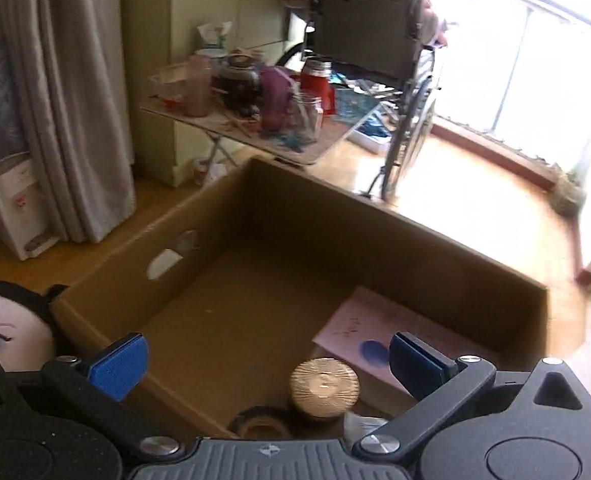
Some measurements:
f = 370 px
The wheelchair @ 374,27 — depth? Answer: It's roughly 1118 millimetres from the lens.
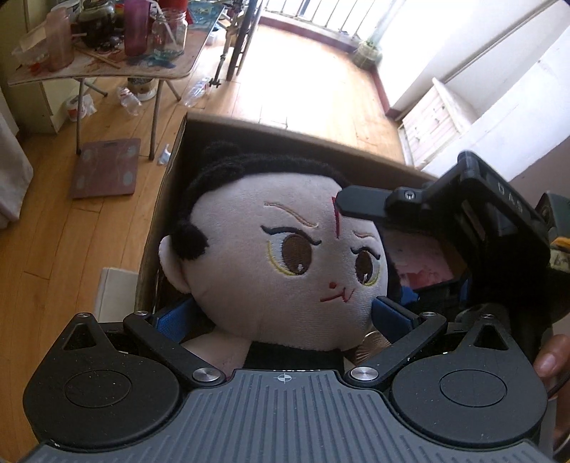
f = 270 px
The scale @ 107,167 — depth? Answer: It's roughly 766 millimetres from the lens.
